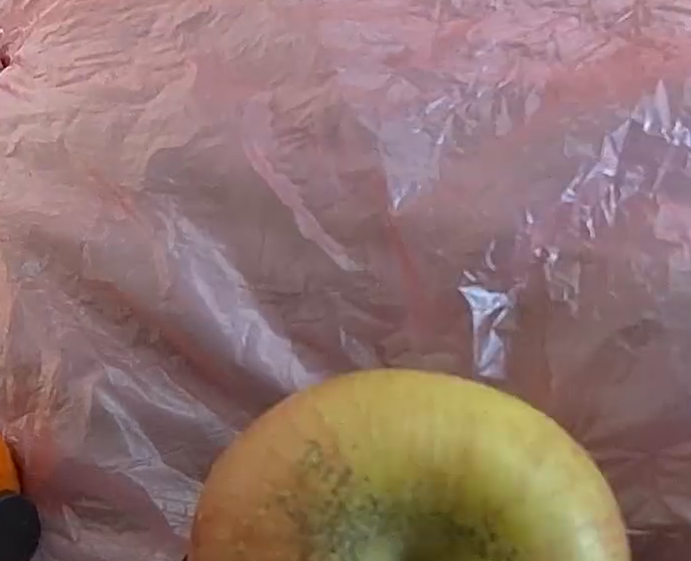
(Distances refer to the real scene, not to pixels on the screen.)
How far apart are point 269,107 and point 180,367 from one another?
75 mm

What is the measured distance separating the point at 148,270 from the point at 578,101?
111 mm

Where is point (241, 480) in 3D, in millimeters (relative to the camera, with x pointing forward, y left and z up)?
(85, 16, -29)

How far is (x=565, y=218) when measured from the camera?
0.120m

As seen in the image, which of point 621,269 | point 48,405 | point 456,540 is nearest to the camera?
point 456,540

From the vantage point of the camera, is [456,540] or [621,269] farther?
[621,269]

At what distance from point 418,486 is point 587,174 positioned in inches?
3.15

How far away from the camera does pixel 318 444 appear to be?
8.2cm

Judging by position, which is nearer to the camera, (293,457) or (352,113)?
(293,457)

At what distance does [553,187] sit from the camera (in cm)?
12.4

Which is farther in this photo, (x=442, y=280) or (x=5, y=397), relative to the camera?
(x=5, y=397)

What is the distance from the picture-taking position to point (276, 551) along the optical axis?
0.079m

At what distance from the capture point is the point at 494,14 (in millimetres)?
168

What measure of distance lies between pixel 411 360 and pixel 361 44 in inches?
3.93

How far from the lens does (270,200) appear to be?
0.146m

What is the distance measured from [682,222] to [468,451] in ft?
0.236

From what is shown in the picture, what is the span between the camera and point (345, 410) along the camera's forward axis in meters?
0.084

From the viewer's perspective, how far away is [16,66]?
0.859ft

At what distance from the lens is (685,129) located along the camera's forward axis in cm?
12.1

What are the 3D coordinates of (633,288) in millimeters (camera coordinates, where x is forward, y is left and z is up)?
(109, -55, 0)

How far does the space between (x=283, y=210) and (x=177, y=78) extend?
3.03 inches

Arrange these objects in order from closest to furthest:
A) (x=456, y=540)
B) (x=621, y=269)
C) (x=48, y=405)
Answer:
(x=456, y=540) < (x=621, y=269) < (x=48, y=405)

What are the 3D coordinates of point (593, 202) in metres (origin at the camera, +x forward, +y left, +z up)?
(0.120, -0.051, 0.018)
